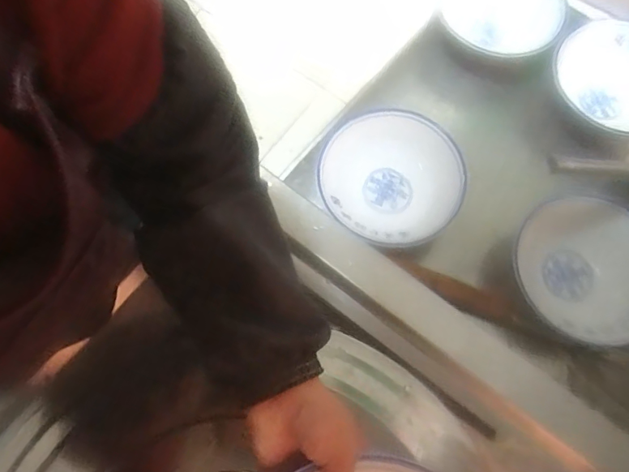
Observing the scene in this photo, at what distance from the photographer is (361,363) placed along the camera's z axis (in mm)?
486

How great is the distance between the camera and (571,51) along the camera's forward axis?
80.9 centimetres

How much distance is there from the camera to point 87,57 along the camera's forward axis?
25.4cm

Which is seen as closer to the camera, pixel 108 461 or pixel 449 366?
pixel 108 461

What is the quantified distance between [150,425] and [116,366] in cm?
9.1

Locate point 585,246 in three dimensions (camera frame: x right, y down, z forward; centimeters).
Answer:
(38.8, 1.6, 72.1)

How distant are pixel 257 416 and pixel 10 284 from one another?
0.20 metres

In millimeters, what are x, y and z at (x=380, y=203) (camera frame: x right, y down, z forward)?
(99, -49, 756)

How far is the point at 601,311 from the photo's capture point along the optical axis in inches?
27.27

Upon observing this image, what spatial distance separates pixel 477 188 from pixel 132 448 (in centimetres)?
62.2

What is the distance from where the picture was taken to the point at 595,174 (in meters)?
0.73

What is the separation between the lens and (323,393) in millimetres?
351

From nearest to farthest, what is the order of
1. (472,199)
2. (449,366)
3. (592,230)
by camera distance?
1. (449,366)
2. (592,230)
3. (472,199)

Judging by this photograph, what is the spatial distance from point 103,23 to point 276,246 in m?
0.17

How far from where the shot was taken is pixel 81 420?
0.51 meters

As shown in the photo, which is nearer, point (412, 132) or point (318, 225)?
point (318, 225)

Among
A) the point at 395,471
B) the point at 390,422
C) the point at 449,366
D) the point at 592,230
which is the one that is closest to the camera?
the point at 395,471

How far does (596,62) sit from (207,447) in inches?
31.47

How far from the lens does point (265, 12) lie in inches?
66.47

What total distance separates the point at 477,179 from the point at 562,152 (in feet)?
0.43

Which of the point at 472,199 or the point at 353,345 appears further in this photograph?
the point at 472,199

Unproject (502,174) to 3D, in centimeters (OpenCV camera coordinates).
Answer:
(29.9, -9.8, 80.2)

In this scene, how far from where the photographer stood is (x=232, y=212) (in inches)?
13.39
